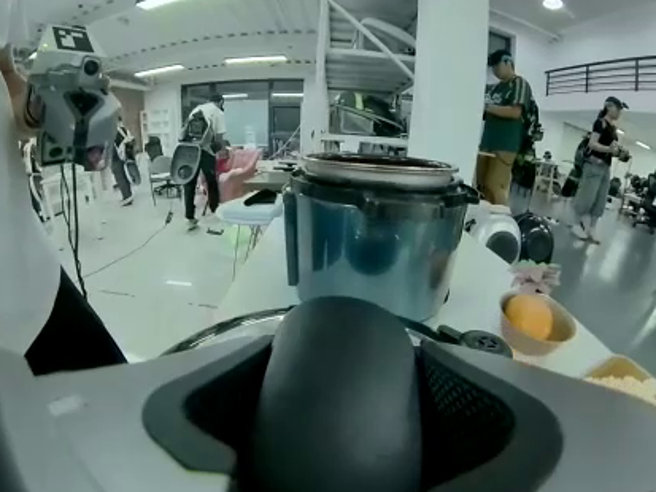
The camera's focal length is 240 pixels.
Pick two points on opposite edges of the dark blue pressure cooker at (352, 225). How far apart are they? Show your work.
Physical size ≈ 21.9 cm
Endpoints: (283, 212), (456, 247)
Apparent size = √((456 - 283)² + (247 - 212)²) = 177 px
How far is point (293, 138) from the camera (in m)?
5.696
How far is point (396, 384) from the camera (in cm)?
8.4
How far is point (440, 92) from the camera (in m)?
0.870
